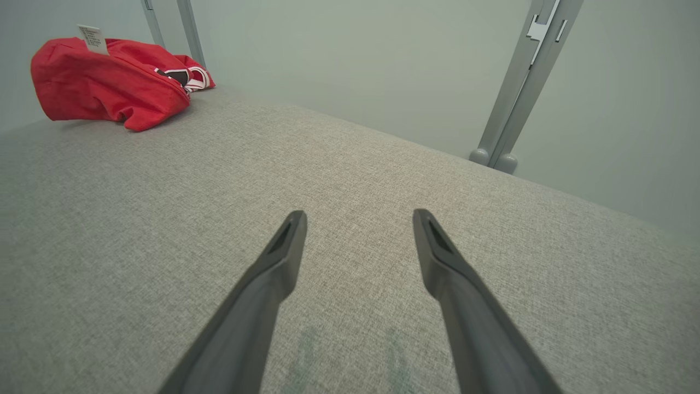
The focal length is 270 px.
Of the two, point 153,88 and point 433,75, the farther is point 433,75.
Between point 439,289 and point 623,321, the lens is nearest to point 439,289.
From the viewpoint of this photo, point 241,240 is 192 mm away.
The image puts point 546,275 at a depth of 182 mm.
Measured point to point, point 439,289 and point 241,240 are 154 mm apart.
The range from the camera to point 101,247 is 186 mm.
